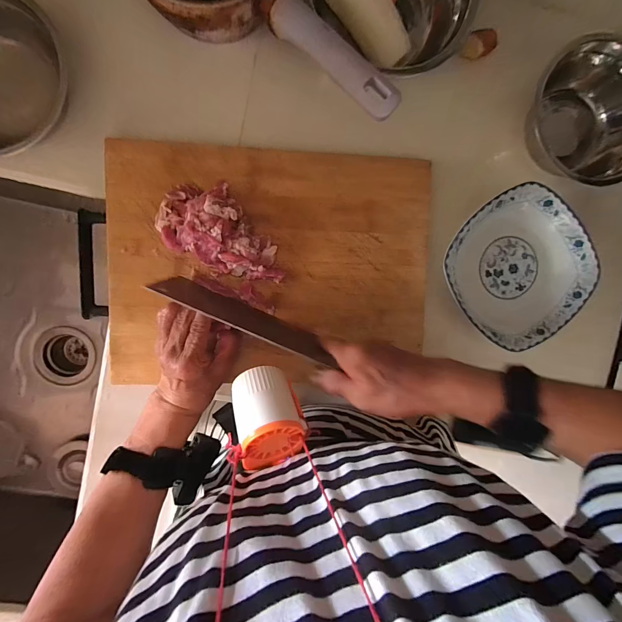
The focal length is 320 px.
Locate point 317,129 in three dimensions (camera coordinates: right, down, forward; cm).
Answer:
(0.8, -23.9, 42.1)

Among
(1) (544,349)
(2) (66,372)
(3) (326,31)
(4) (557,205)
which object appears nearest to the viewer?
(3) (326,31)

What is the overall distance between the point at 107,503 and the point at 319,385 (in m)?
0.211

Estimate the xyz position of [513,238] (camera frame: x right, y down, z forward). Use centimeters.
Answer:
(27.3, -9.8, 42.9)

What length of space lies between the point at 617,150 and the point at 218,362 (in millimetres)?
562

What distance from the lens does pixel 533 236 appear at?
0.427 m

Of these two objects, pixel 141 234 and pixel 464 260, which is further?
pixel 464 260

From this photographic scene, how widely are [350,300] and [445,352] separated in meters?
0.169

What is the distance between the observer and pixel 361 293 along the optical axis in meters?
0.396

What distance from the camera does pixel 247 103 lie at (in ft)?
1.278

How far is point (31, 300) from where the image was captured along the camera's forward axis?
58.3 centimetres

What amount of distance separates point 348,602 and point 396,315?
293mm

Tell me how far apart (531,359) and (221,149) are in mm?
587

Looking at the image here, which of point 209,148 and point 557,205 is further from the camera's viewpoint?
point 557,205

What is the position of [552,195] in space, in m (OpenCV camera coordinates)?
(0.307, -0.146, 0.405)

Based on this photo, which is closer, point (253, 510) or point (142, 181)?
point (253, 510)

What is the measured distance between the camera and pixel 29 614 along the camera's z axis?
234mm

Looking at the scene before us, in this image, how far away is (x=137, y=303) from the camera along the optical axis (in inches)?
14.47

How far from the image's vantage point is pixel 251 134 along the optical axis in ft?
1.304

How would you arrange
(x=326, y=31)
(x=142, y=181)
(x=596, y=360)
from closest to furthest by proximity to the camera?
(x=326, y=31) → (x=142, y=181) → (x=596, y=360)

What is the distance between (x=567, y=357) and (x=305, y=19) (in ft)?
1.920

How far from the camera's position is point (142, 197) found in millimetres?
361

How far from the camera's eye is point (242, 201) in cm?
37.2
